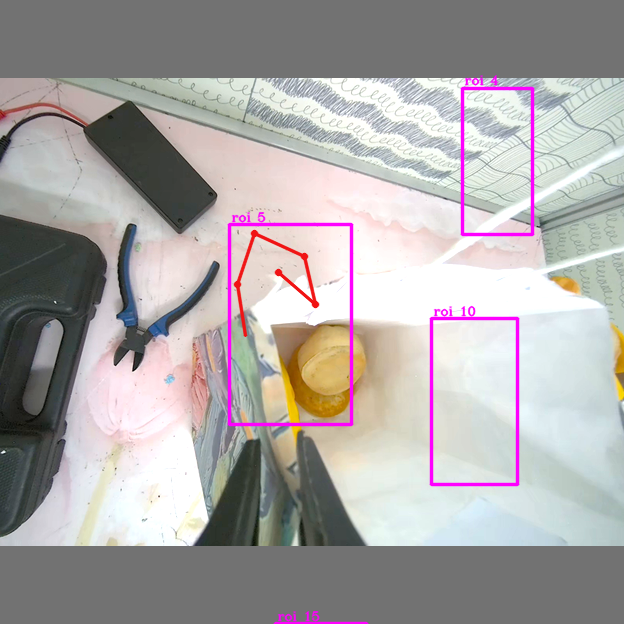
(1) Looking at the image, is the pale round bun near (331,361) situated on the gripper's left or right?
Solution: Right.
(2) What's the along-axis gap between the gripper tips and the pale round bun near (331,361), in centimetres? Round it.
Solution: 16 centimeters.
